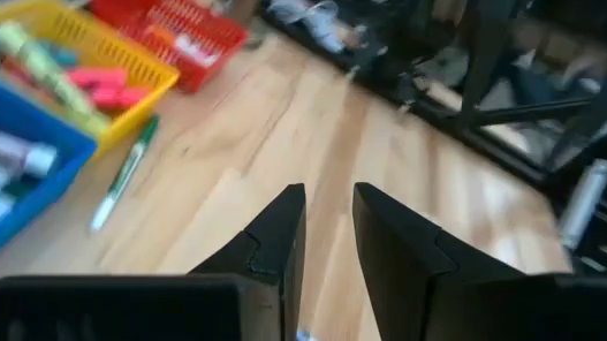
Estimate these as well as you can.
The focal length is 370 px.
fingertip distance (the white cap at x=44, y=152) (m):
0.250
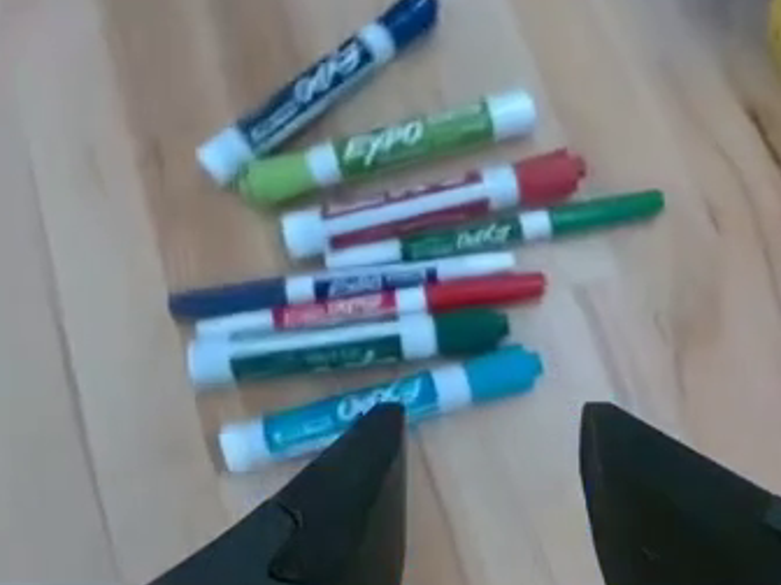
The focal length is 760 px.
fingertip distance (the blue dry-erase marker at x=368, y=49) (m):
0.239
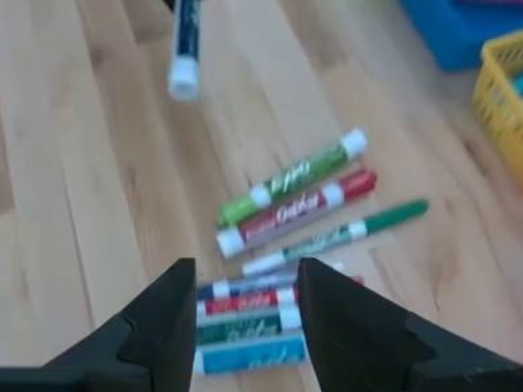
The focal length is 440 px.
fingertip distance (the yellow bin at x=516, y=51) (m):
0.299
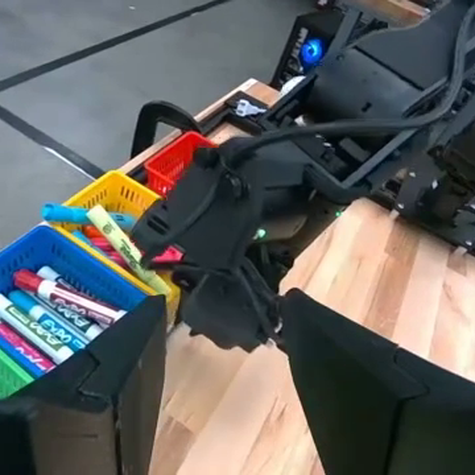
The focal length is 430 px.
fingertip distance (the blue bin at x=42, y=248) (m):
0.348
